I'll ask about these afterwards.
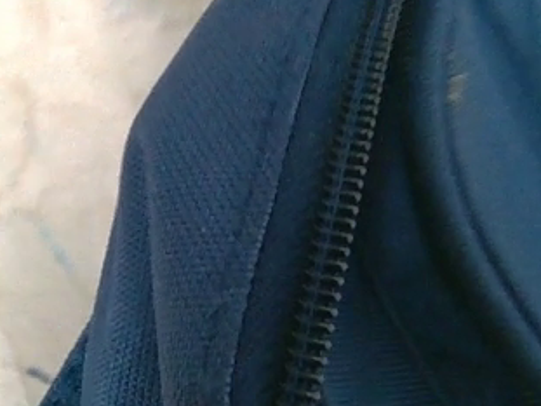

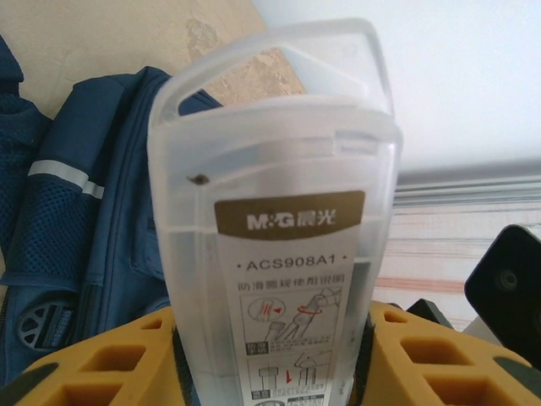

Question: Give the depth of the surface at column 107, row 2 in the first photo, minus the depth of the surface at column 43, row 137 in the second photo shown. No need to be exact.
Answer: -56 millimetres.

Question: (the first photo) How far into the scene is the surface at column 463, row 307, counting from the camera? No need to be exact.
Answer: Approx. 177 millimetres.

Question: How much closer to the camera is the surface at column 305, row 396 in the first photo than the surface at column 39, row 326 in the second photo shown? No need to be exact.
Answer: 137 millimetres.

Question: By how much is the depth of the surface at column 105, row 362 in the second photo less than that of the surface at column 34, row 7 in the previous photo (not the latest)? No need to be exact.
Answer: 97 millimetres.

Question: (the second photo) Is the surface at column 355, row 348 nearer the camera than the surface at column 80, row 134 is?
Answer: Yep.

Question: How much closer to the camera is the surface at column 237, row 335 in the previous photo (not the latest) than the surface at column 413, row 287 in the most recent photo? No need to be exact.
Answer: 734 millimetres.

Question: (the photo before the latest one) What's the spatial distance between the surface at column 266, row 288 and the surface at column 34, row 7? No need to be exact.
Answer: Approx. 127 millimetres.

